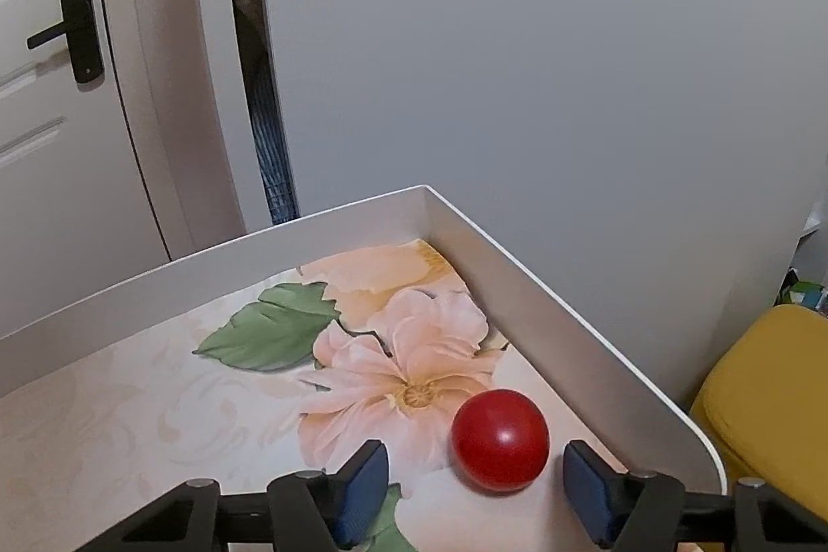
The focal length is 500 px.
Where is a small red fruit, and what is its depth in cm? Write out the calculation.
Position in the image: (500, 439)
Endpoints: (484, 392), (517, 489)
Span in pixels = √((517 − 484)² + (489 − 392)²) = 102 px
Actual span ≈ 3.3 cm
Depth = focal length × actual span / span in pixels = 500 × 3.3 / 102 = 16.2 cm
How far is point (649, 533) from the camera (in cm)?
7.2
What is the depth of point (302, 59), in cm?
24.2
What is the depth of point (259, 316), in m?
0.221
